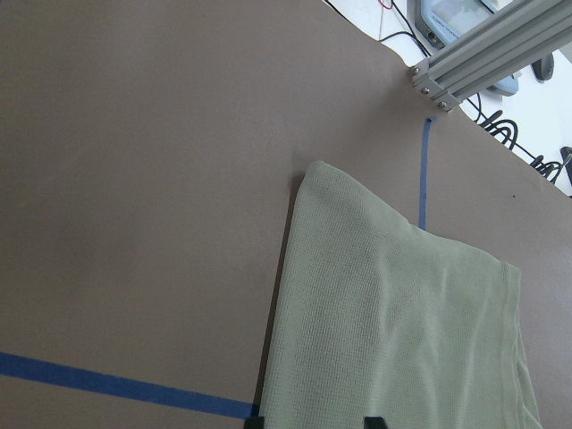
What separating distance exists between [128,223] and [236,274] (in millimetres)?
80

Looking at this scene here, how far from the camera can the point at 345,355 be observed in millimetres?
325

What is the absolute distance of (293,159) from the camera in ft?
1.17

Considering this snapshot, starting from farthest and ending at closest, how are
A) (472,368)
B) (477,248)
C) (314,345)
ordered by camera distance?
(477,248) > (472,368) > (314,345)

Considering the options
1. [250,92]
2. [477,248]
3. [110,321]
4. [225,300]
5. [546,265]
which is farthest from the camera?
[546,265]

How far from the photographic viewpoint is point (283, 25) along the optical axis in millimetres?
396

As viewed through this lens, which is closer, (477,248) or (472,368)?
(472,368)

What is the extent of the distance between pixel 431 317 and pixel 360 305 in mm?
91

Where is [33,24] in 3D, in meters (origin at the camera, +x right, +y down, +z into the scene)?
(-0.160, -0.122, 0.261)

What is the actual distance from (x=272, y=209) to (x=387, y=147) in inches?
6.80

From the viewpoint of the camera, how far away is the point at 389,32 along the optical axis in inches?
27.75

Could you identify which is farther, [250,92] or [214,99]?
[250,92]

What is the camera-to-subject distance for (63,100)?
0.26 meters

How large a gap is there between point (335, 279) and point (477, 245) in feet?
0.75

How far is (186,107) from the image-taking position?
12.16 inches

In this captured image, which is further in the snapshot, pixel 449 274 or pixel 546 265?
pixel 546 265

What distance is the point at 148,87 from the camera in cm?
29.6

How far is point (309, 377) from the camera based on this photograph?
0.983 feet

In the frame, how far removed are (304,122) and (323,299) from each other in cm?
15.8

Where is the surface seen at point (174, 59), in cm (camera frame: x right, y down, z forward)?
(-8.5, -11.9, 31.5)

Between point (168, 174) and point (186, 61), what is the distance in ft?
0.32

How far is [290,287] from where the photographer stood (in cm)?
31.4

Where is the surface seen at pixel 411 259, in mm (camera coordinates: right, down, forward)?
(122, 42, 405)
